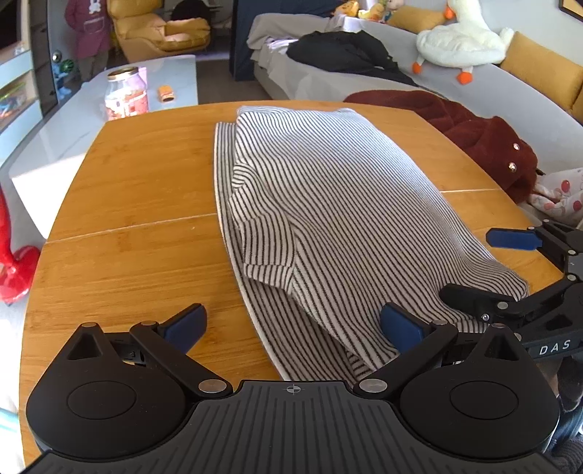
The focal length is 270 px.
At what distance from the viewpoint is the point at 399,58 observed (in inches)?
47.08

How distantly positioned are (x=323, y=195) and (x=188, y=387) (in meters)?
0.166

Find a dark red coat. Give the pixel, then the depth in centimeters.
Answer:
(474, 135), 43.8 centimeters

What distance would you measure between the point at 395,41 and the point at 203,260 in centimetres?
169.2

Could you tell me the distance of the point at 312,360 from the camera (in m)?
0.135

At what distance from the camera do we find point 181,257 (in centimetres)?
18.6

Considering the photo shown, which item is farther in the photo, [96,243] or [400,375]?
[96,243]

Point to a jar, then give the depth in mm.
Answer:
(126,93), 505 mm

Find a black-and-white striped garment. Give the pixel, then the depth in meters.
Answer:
(328,204), 0.196 meters

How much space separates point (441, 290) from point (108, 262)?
23.6 cm

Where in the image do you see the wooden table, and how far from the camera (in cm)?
[139, 226], 20.0 cm

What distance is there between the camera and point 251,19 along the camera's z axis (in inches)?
65.90

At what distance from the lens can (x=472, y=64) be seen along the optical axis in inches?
31.16

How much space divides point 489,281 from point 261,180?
190 millimetres

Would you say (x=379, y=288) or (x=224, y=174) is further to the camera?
(x=224, y=174)

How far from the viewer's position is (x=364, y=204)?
204 mm

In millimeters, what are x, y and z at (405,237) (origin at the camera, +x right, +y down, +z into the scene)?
(83, -2, 188)

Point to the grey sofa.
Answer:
(539, 106)

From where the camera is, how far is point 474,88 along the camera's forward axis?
839 mm

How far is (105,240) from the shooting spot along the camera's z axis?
186mm

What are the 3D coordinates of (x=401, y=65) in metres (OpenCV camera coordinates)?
(0.604, -0.968, 1.188)

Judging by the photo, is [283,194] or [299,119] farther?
[299,119]
